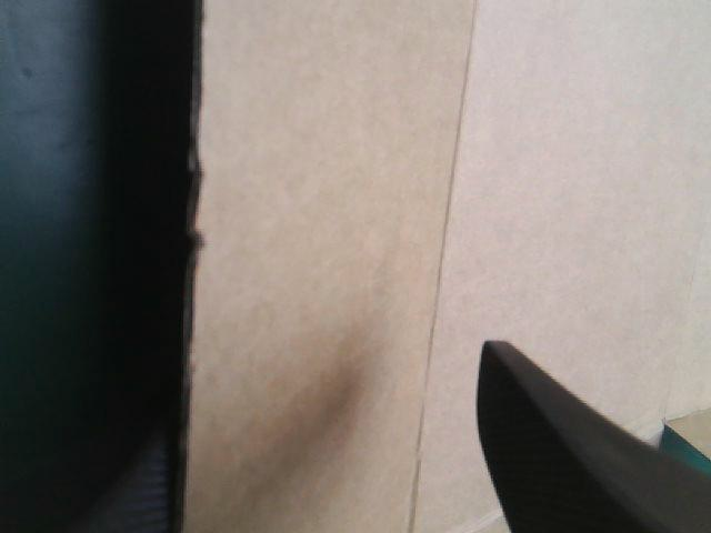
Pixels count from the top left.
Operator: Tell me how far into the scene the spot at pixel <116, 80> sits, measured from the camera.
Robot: About 9.8 centimeters.
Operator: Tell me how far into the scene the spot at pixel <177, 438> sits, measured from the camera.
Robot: About 8.7 centimeters.
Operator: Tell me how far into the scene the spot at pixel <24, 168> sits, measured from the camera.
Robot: About 9.3 centimeters.
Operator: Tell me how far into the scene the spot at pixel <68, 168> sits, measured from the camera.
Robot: About 9.7 centimeters.
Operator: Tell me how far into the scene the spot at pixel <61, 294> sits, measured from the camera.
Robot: About 10.2 centimeters.
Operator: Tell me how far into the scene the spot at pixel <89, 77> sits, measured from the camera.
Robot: About 9.5 centimeters.
